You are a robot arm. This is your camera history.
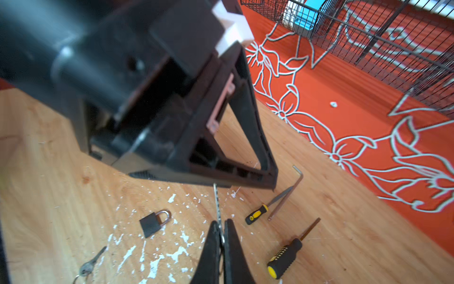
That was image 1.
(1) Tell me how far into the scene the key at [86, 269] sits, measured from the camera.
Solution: 247 mm
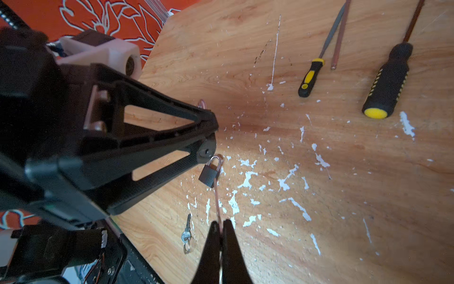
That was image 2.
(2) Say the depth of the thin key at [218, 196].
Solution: 264 mm
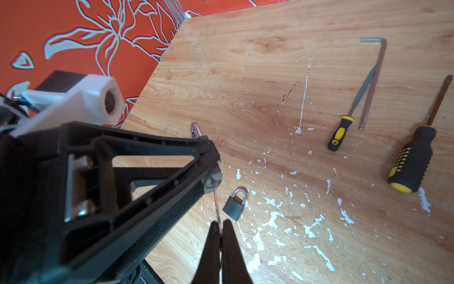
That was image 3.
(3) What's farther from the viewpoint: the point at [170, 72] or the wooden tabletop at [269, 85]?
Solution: the point at [170, 72]
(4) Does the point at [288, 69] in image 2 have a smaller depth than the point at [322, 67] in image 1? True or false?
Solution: true
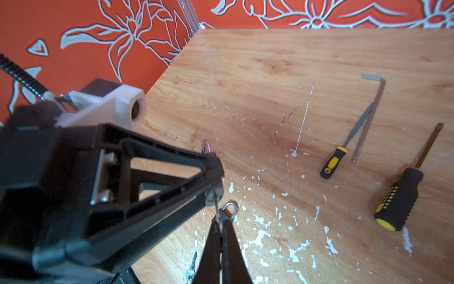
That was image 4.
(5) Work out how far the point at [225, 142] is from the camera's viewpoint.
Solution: 385 mm
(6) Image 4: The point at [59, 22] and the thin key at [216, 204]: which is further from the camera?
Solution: the point at [59, 22]
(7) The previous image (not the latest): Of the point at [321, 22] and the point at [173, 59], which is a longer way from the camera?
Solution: the point at [173, 59]
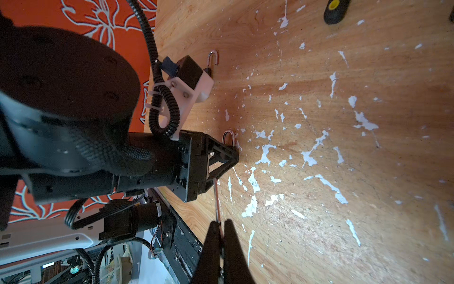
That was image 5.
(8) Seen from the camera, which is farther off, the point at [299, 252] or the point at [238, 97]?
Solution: the point at [238, 97]
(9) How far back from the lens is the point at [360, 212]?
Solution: 135 mm
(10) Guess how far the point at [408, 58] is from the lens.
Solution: 121 mm
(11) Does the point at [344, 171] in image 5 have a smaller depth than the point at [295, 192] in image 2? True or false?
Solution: true
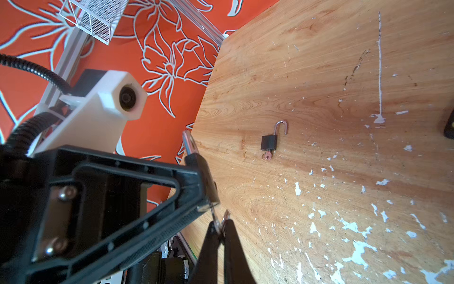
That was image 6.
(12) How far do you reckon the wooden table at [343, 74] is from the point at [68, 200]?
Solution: 358 mm
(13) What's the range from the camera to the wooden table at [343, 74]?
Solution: 264 mm
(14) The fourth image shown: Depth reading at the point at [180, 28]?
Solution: 700 mm
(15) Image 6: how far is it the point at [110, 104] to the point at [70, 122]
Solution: 27 mm
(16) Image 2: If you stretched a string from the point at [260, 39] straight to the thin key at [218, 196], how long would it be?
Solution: 315 mm
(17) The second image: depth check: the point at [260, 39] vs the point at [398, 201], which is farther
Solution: the point at [260, 39]
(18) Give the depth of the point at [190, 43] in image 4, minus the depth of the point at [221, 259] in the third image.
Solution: 610 mm
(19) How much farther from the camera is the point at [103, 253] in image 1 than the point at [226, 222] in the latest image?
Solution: 176 mm
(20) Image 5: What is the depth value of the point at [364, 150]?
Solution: 136 mm
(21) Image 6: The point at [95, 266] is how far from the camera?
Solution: 66 mm
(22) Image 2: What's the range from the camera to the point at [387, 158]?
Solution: 173 mm
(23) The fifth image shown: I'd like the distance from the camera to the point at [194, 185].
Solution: 164 mm
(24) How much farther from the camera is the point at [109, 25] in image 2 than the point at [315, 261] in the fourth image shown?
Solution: 357 mm
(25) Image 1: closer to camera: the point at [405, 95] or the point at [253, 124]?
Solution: the point at [253, 124]
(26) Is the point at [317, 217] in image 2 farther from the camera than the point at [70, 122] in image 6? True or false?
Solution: true
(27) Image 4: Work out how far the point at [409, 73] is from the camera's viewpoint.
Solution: 309 mm
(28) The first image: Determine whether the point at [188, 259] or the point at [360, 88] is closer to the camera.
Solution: the point at [188, 259]
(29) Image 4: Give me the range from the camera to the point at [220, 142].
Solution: 389 mm
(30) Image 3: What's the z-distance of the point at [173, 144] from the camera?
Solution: 100 mm
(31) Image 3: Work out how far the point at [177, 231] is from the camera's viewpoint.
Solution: 330 mm
